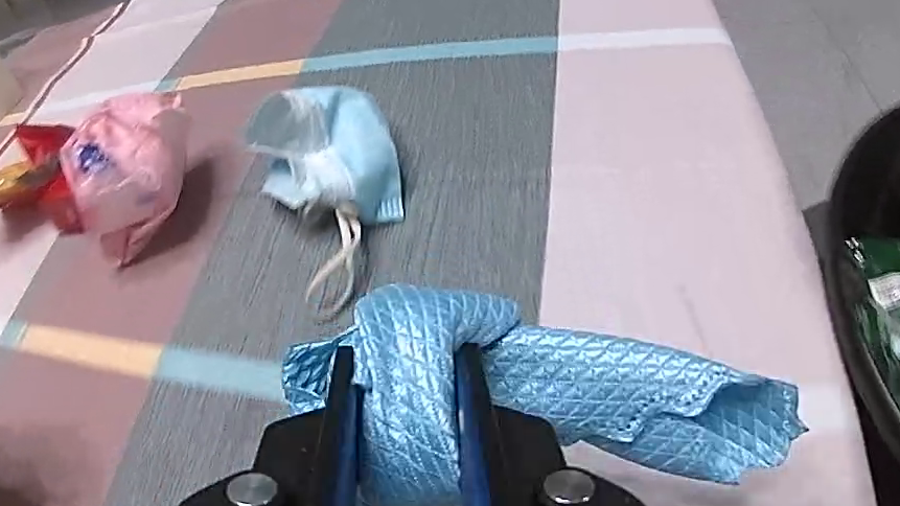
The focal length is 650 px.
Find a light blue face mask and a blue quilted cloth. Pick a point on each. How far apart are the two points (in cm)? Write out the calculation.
Light blue face mask: pixel (326, 139), depth ~ 27.6 cm
Blue quilted cloth: pixel (681, 412), depth ~ 11.8 cm
Offset in the image plane ~ 11.6 cm
Depth offset = 27.6 - 11.8 = 15.8 cm
Straight-line distance = sqrt(offset in the image plane**2 + depth offset**2) = sqrt(11.6**2 + 15.8**2) = 19.6 cm
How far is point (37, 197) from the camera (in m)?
0.347
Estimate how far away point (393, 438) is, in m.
0.106
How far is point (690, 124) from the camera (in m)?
0.267
